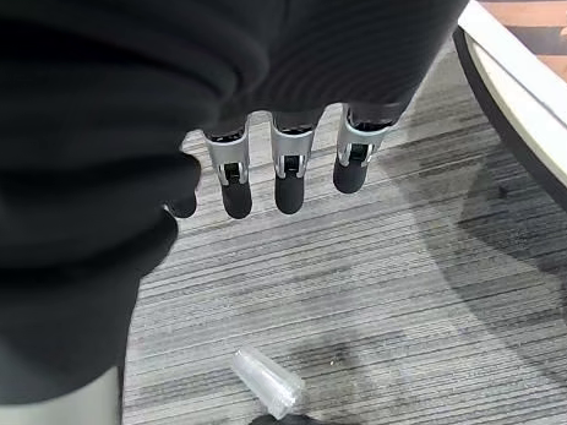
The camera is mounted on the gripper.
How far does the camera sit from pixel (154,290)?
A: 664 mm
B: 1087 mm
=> A
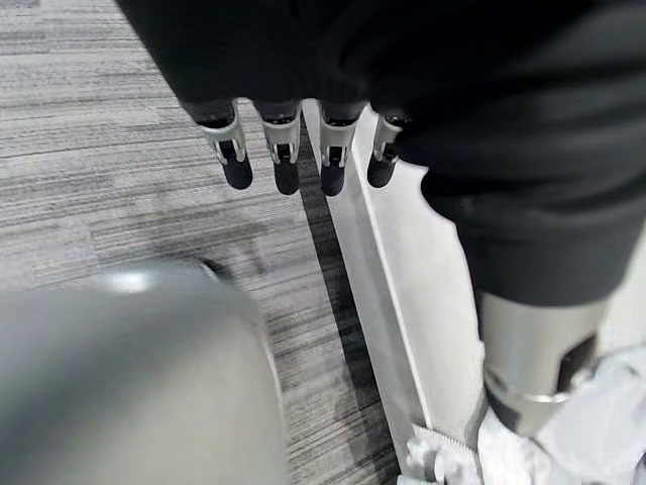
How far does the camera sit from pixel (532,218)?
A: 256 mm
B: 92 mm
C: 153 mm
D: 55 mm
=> D
